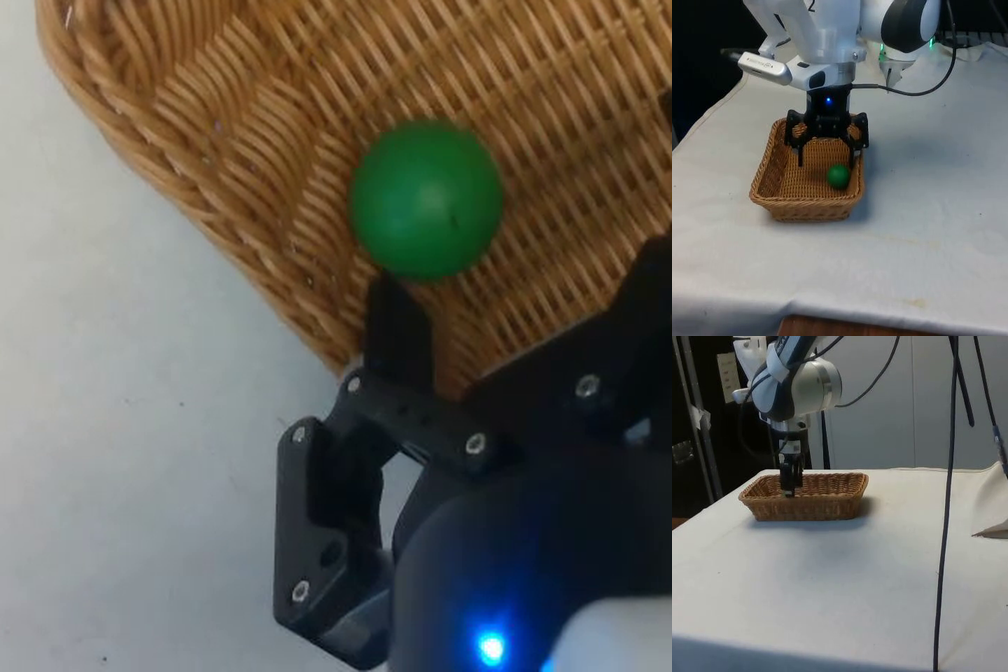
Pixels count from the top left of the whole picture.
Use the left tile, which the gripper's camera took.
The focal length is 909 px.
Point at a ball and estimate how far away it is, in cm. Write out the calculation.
Location: (428, 198)
Edge pixels: (425, 120), (425, 281)
Size in pixels = 281 - 120 = 161 px
True size ≈ 4.6 cm
Distance from the camera = focal length · true size / size in pixels = 909 · 4.6 / 161 = 26.0 cm
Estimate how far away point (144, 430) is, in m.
0.355
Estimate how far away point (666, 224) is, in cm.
29.3
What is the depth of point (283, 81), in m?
0.266
